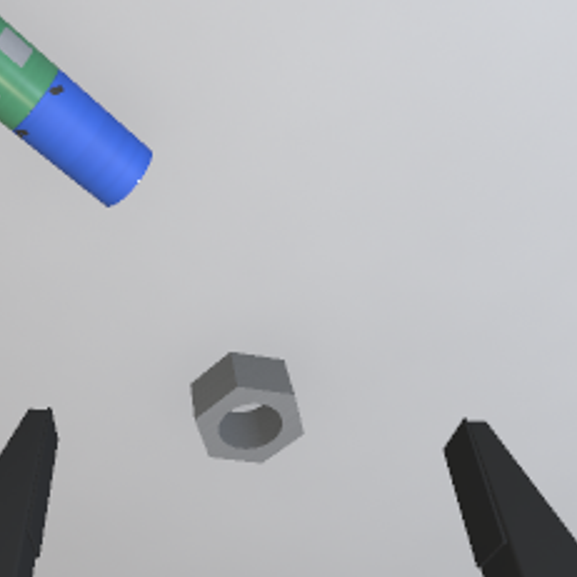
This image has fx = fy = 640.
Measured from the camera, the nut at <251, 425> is 0.17 m away.
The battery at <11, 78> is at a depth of 0.10 m.
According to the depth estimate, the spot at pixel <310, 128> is 0.14 m from the camera.
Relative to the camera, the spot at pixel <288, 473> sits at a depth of 0.20 m.
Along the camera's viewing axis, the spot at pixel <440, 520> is 0.23 m out.
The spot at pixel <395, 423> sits 0.19 m from the camera.
